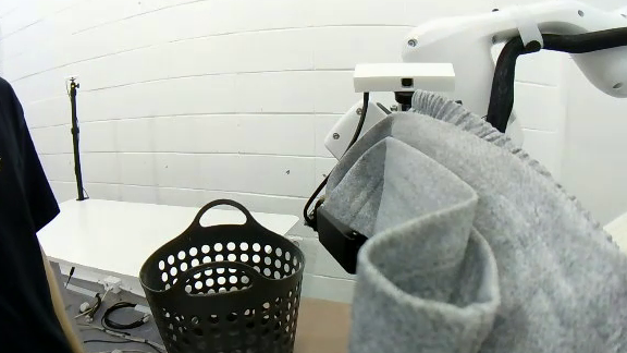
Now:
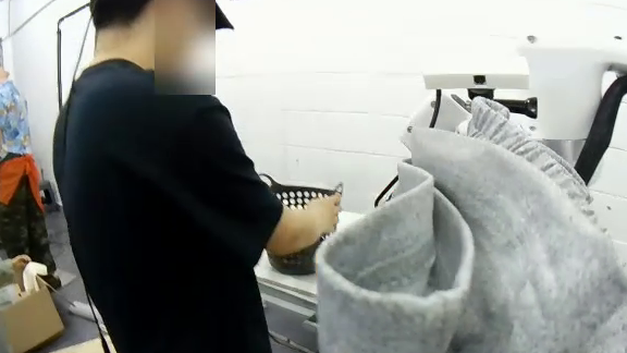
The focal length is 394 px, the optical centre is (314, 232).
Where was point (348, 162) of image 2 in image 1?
[214, 164]
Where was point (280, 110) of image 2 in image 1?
[146, 118]
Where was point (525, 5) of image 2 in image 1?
out of view
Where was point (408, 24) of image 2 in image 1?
[267, 22]
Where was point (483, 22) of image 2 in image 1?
[341, 13]
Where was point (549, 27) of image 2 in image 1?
[408, 13]
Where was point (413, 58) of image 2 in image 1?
[272, 54]
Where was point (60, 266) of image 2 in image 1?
out of view
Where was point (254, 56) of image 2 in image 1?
[122, 65]
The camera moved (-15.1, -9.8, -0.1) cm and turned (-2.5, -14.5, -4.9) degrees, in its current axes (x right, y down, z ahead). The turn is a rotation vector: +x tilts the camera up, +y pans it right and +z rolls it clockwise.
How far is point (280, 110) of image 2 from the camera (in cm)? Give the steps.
Same point in image 1: (146, 118)
Lens distortion: too large to triangulate
Depth by eye ≈ 208.5 cm
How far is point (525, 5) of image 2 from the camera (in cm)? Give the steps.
Same point in image 1: out of view, so can't triangulate
Depth by eye ≈ 136.0 cm
